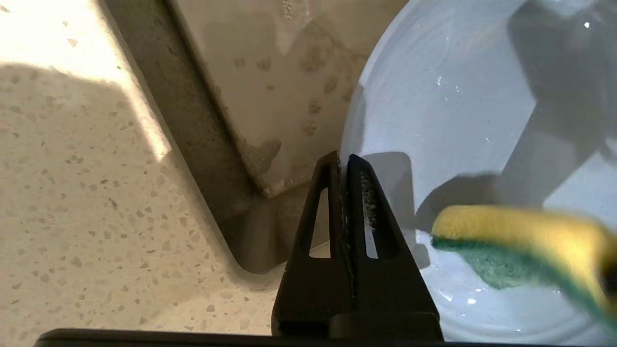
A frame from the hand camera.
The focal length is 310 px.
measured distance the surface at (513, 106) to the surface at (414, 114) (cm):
6.2
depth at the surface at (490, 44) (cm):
15.1
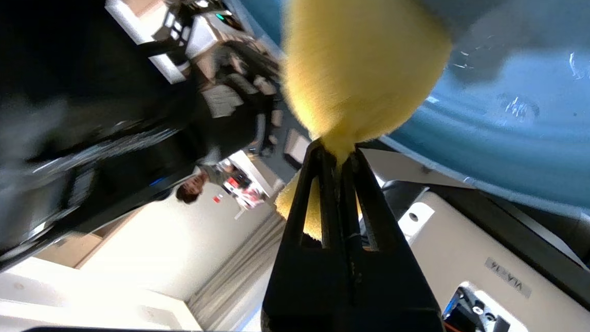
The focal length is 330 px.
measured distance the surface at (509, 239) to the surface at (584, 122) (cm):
20.8
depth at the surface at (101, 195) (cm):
30.6
